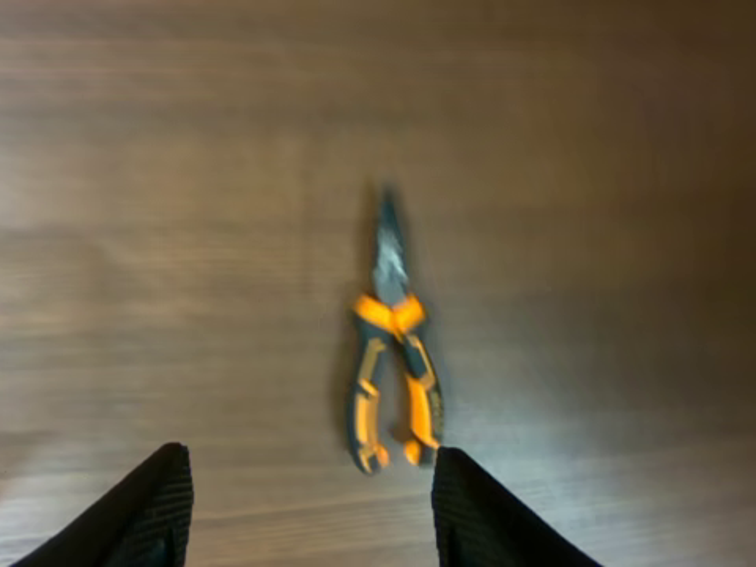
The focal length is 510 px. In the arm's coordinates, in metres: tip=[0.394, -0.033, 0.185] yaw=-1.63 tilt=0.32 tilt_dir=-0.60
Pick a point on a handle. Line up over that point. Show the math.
Handle: pixel (369, 451)
Spot straight below the gripper: (256, 289)
Offset right in the image ~ 0.063 m
Offset up in the image ~ -0.091 m
Image right, in the arm's axes = (cos(yaw), sin(yaw)) = (cos(-1.63), sin(-1.63)) = (-0.059, -0.998)
Image up, in the arm's axes = (-sin(yaw), cos(yaw)) = (0.998, -0.059)
Move = offset right * image right + offset up * image up = 0.063 * (-0.059, -0.998) + (-0.091) * (0.998, -0.059) = (-0.095, -0.058) m
Goal = tip + move = (0.394, -0.033) + (-0.095, -0.058) = (0.299, -0.091) m
Distance to move = sqrt((-0.095)**2 + (-0.058)**2) = 0.111 m
Lined up before the move (within 0.02 m)? 0.111 >= 0.02, so no
